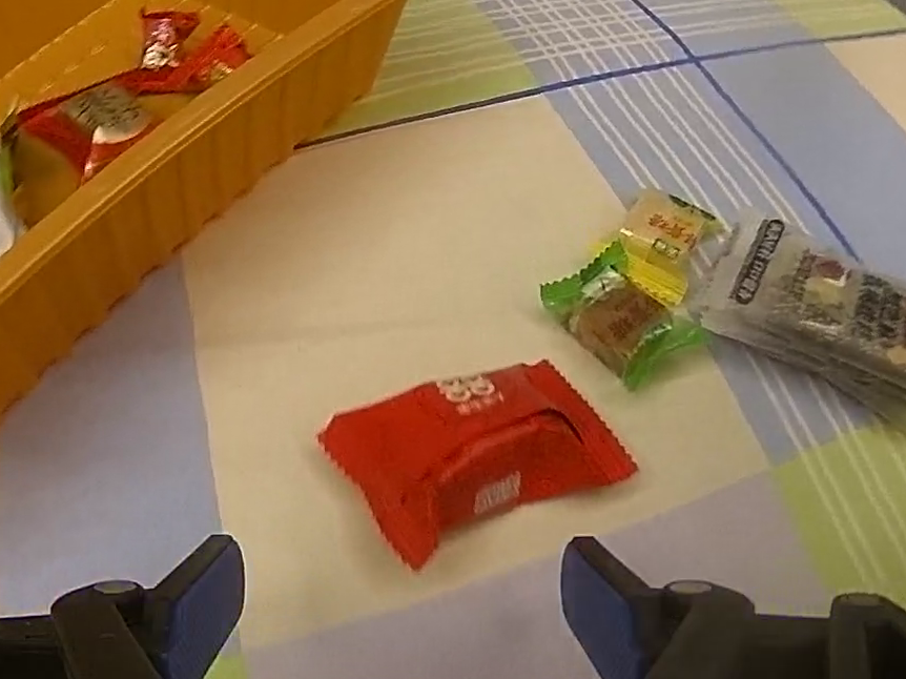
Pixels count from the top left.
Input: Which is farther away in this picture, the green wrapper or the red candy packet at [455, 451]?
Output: green wrapper
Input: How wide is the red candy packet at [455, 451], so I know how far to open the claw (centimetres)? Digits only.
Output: 3.5
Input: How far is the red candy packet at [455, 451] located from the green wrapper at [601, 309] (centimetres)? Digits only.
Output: 6.8
